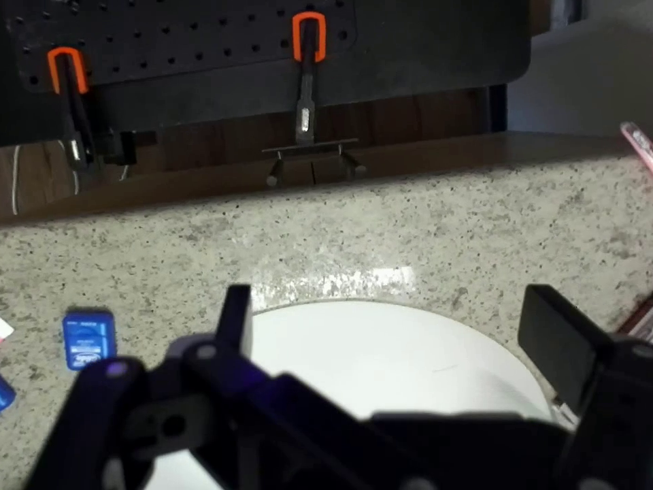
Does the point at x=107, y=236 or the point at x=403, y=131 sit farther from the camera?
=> point at x=403, y=131
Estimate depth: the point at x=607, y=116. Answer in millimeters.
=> 897
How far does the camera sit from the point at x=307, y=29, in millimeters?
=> 463
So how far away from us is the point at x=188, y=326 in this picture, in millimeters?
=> 436
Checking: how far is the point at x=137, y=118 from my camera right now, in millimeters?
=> 475
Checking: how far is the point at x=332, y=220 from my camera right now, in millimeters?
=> 424
